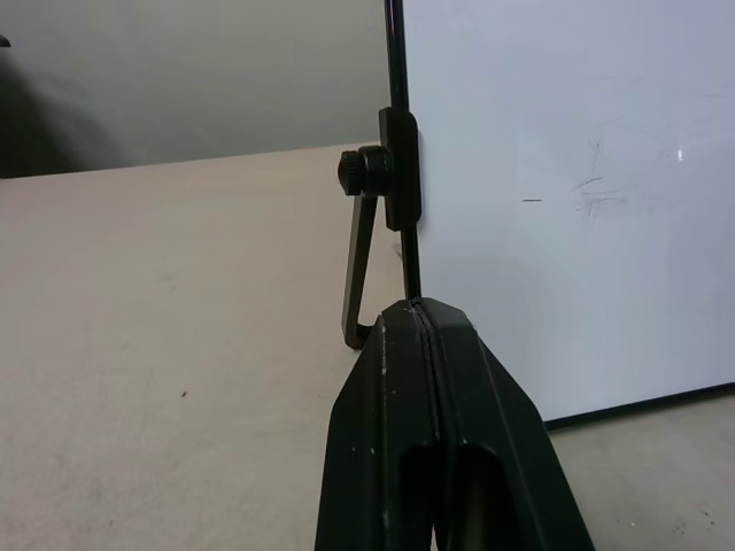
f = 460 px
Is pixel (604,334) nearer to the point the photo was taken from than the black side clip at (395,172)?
No

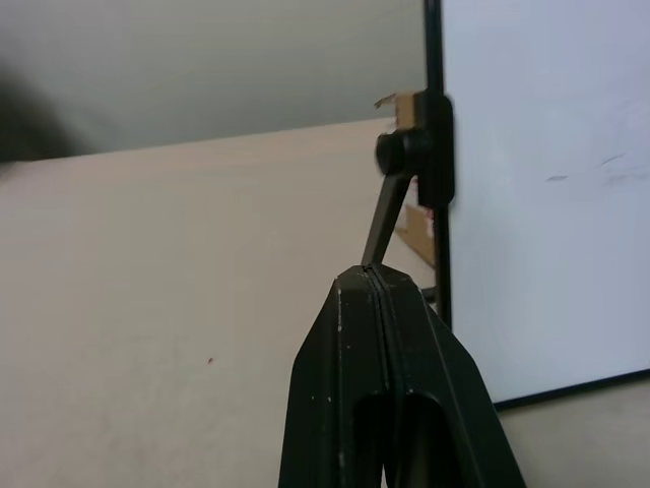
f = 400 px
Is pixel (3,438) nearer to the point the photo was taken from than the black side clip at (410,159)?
No

